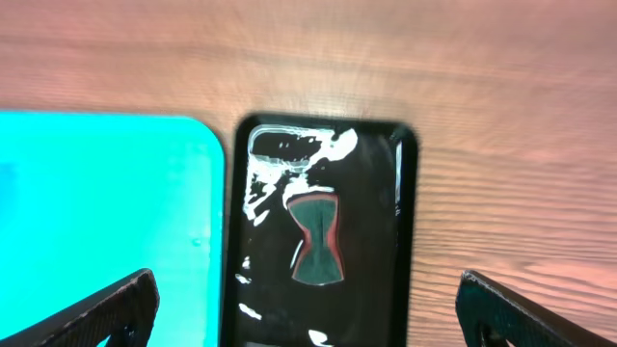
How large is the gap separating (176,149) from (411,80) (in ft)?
0.887

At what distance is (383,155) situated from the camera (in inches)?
13.31

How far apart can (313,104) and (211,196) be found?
0.497 ft

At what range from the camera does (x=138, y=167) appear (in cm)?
35.0

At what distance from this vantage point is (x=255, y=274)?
33.8cm

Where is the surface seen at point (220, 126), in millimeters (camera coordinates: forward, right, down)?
(349, -95, -51)

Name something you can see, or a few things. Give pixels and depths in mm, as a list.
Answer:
- black tray (375, 240): 337 mm
- turquoise tray (96, 212): 350 mm

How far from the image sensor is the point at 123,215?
1.145 ft

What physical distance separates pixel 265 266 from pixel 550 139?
1.111 feet

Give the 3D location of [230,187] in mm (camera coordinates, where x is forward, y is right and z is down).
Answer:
(344, -82, 17)

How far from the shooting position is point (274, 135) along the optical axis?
0.342 metres

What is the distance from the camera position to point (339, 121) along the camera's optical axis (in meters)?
0.340

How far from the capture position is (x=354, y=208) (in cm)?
33.8

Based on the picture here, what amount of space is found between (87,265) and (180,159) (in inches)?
6.30

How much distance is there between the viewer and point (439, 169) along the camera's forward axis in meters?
0.339
